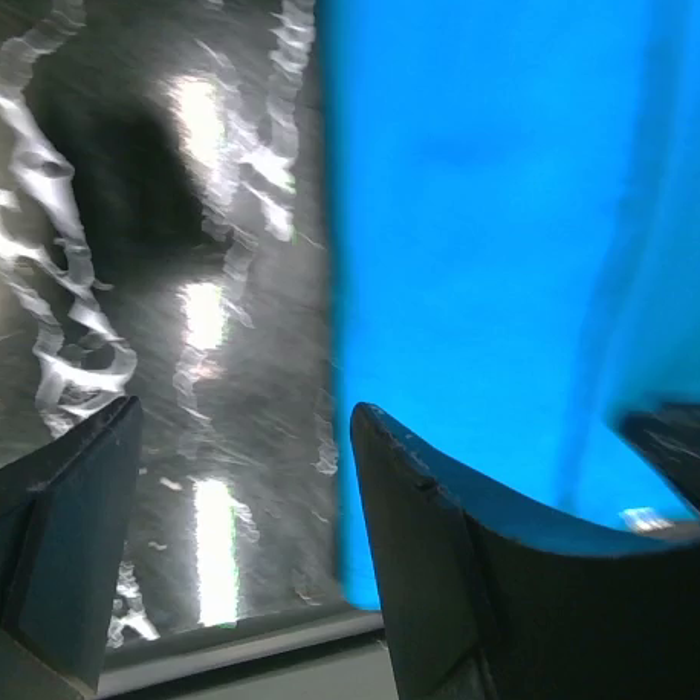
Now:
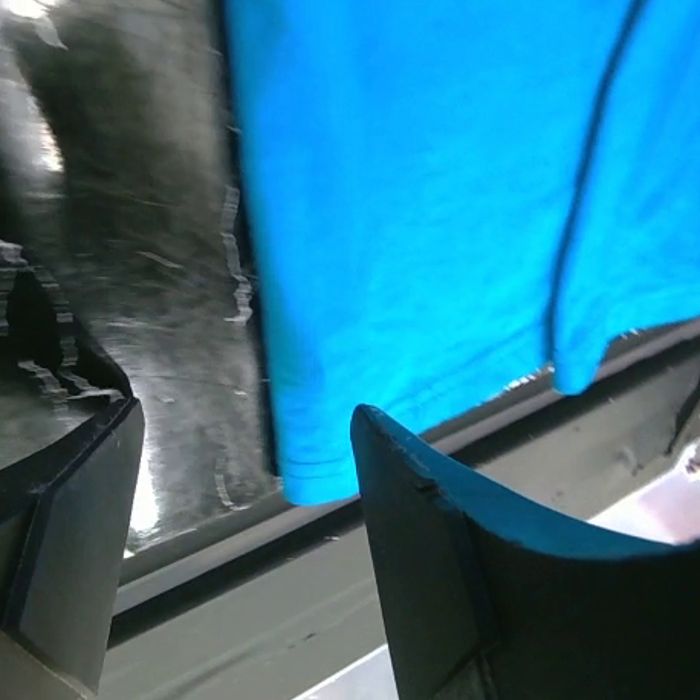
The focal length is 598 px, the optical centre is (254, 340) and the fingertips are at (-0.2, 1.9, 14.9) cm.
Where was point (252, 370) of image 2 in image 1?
[333, 505]
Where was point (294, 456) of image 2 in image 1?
[354, 568]
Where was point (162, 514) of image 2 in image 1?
[256, 595]
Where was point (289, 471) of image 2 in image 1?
[351, 579]
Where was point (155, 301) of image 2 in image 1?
[277, 455]
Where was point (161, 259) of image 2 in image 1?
[283, 431]
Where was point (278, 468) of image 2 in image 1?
[343, 576]
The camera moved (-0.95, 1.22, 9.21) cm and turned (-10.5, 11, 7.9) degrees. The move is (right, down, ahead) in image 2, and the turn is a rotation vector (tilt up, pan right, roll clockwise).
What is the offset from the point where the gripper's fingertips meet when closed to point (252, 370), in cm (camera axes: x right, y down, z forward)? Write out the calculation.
Match in image 1: (333, 505)
Lens distortion: small
Without the rotation = (333, 505) rotated by (10.5, -11, -7.9) degrees = (231, 387)
Shift in x = 231 - 252 = -21 px
Pixels from centre = 231 - 254 = -23 px
Depth = (focal length * move right - pixels from centre * move ahead) / shift = (598 * (-0.95) - (-23) * 9.21) / (-21) = (-568.1 - (-211.83)) / (-21) = -356.27 / (-21) = 17.0 cm
Right of the camera = (x - centre x) * depth / focal length = (252 - 254) * 17.0 / 598 = -0.1 cm
Down from the camera = (y - centre y) * depth / focal length = (370 - 340) * 17.0 / 598 = 0.9 cm
Offset = (right, down, depth) - fingertips = (-0.1, 0.9, 17.0) - (-0.2, 1.9, 14.9) = (0.1, -1.0, 2.1) cm
If I closed now, would that point be between the fingertips? no
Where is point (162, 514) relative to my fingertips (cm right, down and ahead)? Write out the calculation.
Match in image 1: (256, 595)
Lens distortion: small
Without the rotation = (256, 595) rotated by (10.5, -11, -7.9) degrees = (170, 481)
Shift in y = 481 - 514 = -33 px
Pixels from centre = 481 - 340 = 141 px
Depth = (focal length * move down - pixels from centre * move ahead) / shift = (598 * 1.22 - 141 * 9.21) / (-33) = (729.56 - 1298.61) / (-33) = -569.05 / (-33) = 17.2 cm
Right of the camera = (x - centre x) * depth / focal length = (162 - 254) * 17.2 / 598 = -2.6 cm
Down from the camera = (y - centre y) * depth / focal length = (514 - 340) * 17.2 / 598 = 5.0 cm
Offset = (right, down, depth) - fingertips = (-2.6, 5.0, 17.2) - (-0.2, 1.9, 14.9) = (-2.4, 3.1, 2.3) cm
If I closed now, would that point be between the fingertips? no
